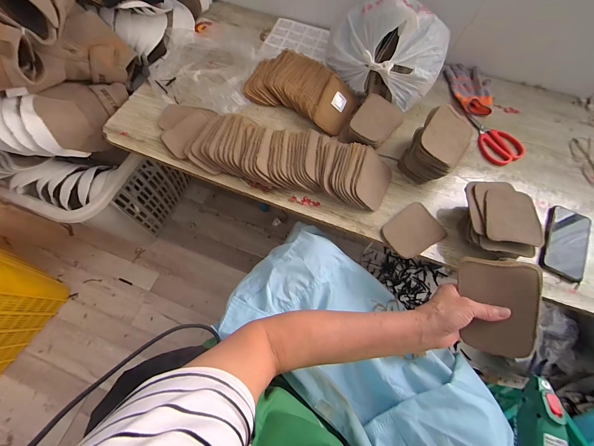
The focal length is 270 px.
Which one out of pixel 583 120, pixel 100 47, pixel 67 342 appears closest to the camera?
pixel 100 47

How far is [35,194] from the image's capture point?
0.710 metres

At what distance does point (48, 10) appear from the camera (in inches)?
18.59

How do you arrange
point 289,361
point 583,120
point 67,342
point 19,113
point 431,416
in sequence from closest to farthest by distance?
point 289,361 → point 431,416 → point 19,113 → point 583,120 → point 67,342

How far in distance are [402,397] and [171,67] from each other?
927 millimetres

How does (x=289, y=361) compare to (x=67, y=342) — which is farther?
(x=67, y=342)

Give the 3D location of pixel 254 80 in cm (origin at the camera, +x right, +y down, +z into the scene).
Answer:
(-10.9, -36.6, 68.8)

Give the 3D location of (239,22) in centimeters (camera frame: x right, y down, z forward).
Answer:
(-17.8, -61.9, 82.7)

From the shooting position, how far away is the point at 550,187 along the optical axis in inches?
25.23

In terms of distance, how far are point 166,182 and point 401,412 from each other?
0.964 metres

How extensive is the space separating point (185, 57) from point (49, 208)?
550 mm

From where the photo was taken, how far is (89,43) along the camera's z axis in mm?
624

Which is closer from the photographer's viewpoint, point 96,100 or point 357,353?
point 357,353

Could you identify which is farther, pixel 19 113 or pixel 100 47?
pixel 100 47

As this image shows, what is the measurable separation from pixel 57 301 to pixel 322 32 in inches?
50.65

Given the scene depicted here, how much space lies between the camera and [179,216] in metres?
1.136

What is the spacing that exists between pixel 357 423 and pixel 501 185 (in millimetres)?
518

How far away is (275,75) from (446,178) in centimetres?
48.6

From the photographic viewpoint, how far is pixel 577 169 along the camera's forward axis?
671 mm

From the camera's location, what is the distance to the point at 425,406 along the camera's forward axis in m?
0.460

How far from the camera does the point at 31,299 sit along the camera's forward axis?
2.822 feet

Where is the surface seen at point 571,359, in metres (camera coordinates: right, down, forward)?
(0.948, 0.469, 0.923)

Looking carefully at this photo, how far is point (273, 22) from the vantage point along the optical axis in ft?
2.758
